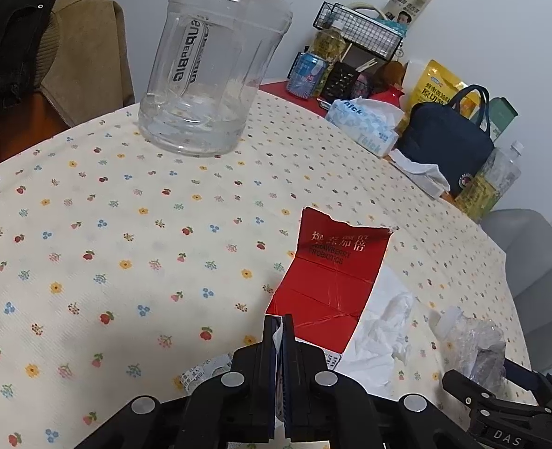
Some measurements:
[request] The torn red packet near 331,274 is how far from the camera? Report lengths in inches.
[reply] 5.4in
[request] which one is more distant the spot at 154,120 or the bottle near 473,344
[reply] the spot at 154,120
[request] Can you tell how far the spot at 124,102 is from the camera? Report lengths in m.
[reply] 0.415m
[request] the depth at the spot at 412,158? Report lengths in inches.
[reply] 24.7in
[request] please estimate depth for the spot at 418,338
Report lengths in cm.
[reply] 21.2cm
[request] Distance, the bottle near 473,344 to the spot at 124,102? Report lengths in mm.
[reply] 581mm
